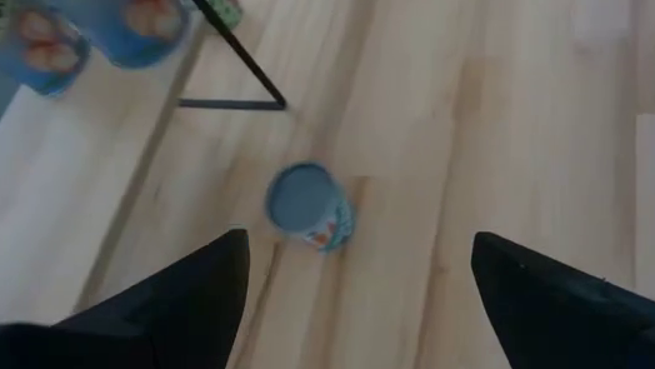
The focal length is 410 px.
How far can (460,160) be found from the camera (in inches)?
13.97

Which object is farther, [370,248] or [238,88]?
[238,88]

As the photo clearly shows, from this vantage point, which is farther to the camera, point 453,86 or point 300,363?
point 453,86

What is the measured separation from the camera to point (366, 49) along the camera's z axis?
1.450 feet

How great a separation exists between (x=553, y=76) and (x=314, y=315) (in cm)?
29.7

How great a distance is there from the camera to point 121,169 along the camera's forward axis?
0.921 feet

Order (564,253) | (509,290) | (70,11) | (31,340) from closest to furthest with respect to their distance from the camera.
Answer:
(31,340) → (509,290) → (70,11) → (564,253)

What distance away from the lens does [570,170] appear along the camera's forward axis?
0.320 m

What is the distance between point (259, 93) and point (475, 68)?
238mm

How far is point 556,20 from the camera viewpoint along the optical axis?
0.376 meters

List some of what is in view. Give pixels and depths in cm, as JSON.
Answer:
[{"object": "blue can", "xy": [309, 205], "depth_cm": 33.1}]

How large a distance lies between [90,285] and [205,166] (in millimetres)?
218

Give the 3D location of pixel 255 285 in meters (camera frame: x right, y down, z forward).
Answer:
(-0.066, 0.094, 0.376)

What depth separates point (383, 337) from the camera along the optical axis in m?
0.319

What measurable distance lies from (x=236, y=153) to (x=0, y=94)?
2764 millimetres

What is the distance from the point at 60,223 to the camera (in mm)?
280

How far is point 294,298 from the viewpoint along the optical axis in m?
0.358

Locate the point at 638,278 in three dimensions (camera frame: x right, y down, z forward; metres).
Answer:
(0.216, 0.065, 0.276)
